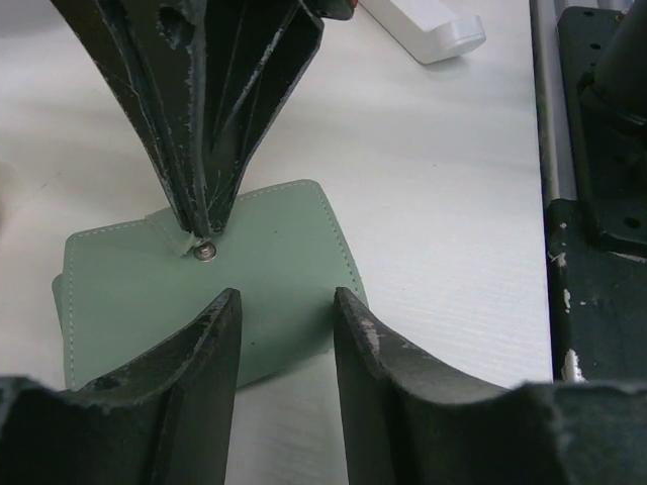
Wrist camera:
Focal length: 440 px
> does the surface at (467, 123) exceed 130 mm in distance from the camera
yes
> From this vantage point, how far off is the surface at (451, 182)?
217 mm
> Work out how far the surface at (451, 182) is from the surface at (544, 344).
85 mm
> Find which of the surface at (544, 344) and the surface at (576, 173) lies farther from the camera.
the surface at (576, 173)
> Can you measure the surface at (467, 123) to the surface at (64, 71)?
245 mm
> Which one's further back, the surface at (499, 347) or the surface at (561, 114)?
the surface at (561, 114)
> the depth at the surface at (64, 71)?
261 mm
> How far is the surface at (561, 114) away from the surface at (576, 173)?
50 mm
